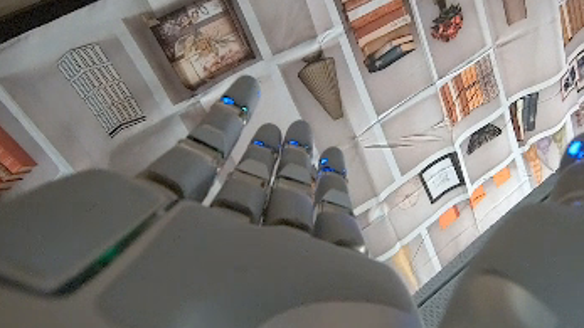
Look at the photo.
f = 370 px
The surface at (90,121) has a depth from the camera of 674 mm.
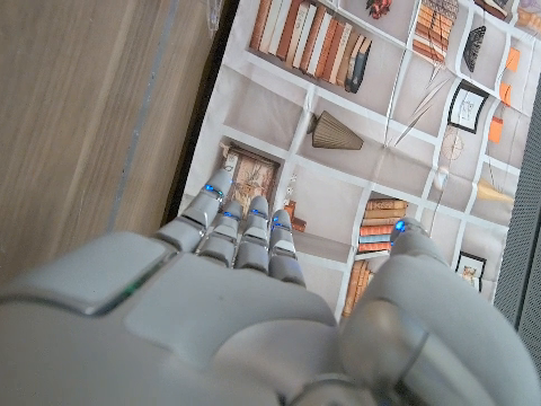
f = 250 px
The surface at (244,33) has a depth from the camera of 527 mm.
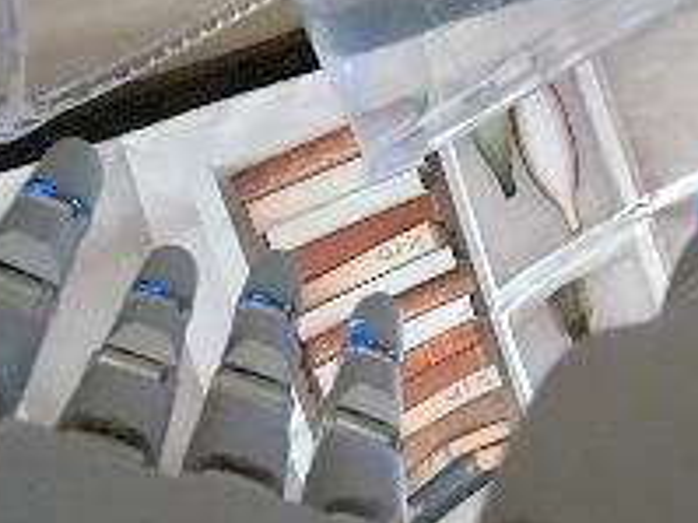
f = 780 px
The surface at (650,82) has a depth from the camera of 665 mm.
